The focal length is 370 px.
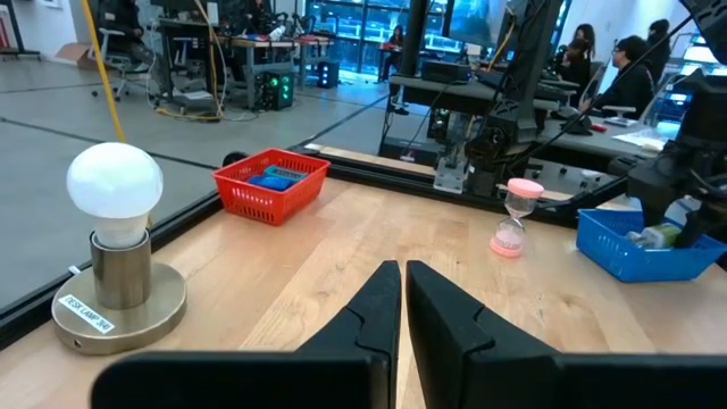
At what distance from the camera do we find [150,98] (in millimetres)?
3941

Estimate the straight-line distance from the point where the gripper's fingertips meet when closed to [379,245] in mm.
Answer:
373

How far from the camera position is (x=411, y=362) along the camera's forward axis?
0.32 metres

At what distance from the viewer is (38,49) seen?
521.1 centimetres

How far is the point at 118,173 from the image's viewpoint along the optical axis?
0.820ft

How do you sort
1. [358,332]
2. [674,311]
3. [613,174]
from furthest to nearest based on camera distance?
[613,174] > [674,311] > [358,332]

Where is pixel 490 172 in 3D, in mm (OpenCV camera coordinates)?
(211, -62, 628)

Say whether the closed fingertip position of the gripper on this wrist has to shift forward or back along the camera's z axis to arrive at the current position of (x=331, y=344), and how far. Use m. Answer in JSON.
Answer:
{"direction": "back", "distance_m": 0.050}

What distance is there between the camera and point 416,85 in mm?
1016

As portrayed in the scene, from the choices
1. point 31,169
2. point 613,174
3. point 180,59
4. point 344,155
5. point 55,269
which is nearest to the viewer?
point 613,174

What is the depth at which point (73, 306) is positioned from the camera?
29.0cm

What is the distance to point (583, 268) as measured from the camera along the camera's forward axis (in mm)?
490

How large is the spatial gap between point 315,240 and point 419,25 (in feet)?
2.57

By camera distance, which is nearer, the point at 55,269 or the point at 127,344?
the point at 127,344

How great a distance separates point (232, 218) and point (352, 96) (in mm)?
4878

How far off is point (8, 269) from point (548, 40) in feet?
7.03

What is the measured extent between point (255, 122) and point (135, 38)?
1416 mm

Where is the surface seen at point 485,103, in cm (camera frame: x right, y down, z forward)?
(30.9, -27.2, 95.3)

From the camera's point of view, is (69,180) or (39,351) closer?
(69,180)

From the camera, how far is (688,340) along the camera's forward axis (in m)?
0.38

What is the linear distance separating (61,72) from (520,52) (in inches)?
257.80

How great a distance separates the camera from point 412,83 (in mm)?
1019

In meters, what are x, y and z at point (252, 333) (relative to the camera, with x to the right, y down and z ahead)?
(-0.100, 0.110, 0.324)

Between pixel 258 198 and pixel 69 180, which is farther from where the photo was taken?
pixel 258 198

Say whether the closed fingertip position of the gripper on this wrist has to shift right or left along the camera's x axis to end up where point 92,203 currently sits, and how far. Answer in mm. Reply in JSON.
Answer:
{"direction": "left", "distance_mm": 197}

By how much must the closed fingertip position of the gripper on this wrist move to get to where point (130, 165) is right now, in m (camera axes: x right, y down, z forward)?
(-0.177, -0.050, 0.148)

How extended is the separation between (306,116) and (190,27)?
1465 millimetres
